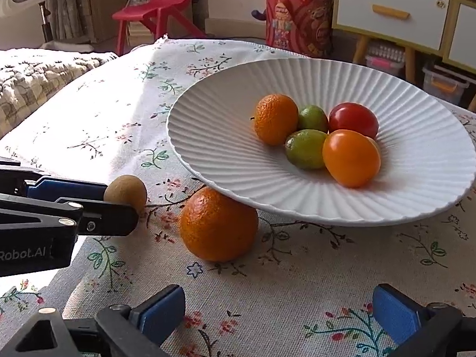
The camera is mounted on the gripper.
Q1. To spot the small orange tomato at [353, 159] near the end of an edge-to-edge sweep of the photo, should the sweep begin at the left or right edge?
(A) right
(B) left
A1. B

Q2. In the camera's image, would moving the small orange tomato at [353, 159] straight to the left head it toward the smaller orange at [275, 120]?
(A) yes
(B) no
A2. A

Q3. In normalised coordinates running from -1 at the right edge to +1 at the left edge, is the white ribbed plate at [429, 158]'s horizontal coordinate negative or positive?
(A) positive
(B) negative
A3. B

